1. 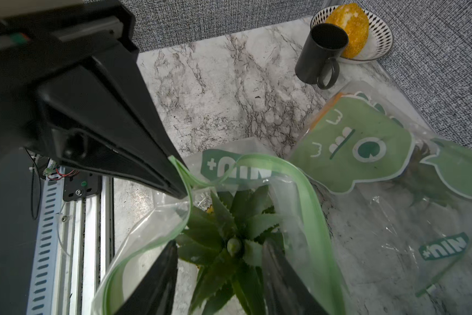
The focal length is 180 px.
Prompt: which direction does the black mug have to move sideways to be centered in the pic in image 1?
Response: left

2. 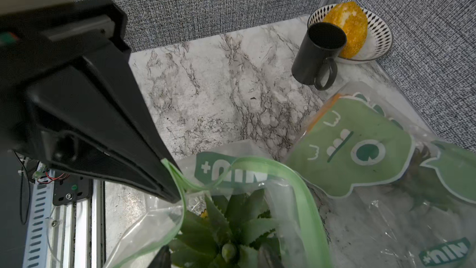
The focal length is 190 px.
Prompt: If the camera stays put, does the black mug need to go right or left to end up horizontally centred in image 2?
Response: left

